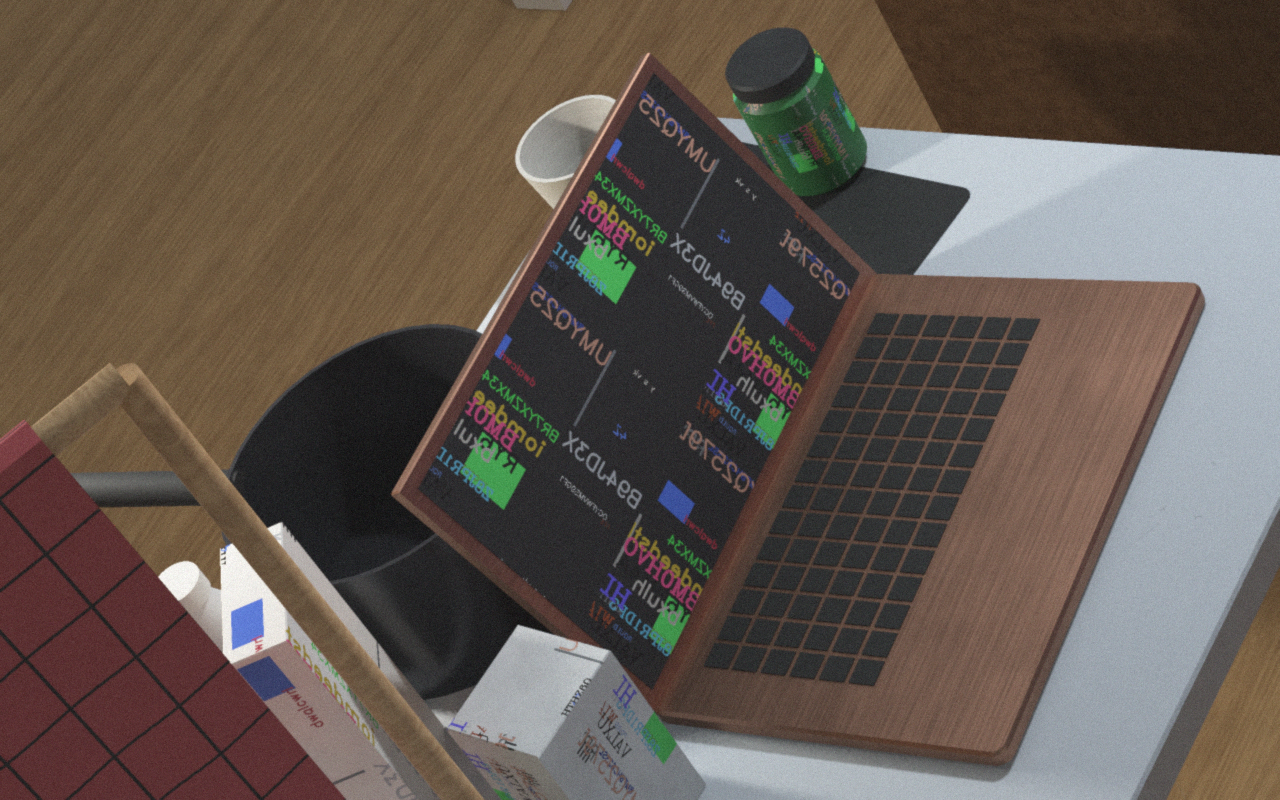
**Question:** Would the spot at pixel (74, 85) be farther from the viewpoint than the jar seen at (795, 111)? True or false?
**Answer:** True

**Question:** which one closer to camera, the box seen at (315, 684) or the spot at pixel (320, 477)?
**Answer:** box seen at (315, 684)

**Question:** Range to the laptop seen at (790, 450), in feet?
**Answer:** 6.1

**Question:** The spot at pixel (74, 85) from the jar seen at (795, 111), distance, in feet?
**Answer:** 7.8

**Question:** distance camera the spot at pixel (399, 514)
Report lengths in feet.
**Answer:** 6.5

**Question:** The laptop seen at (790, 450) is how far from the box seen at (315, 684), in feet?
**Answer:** 1.1

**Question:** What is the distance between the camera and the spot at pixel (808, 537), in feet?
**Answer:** 5.9

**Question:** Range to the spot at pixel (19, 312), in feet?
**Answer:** 12.7

